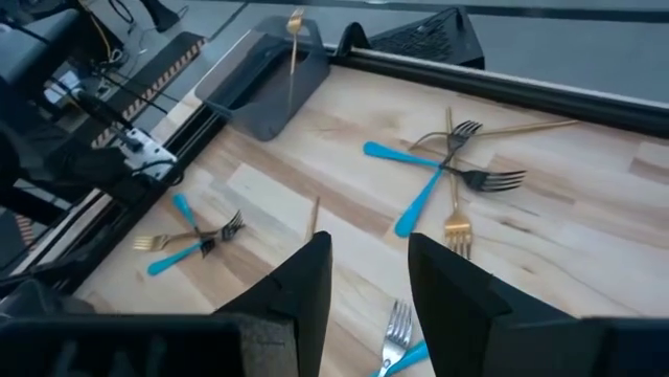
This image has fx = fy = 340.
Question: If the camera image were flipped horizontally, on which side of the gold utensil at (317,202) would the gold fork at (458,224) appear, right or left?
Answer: left

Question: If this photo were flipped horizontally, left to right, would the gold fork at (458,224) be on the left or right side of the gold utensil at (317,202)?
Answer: left

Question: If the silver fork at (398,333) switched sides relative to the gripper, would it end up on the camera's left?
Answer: yes

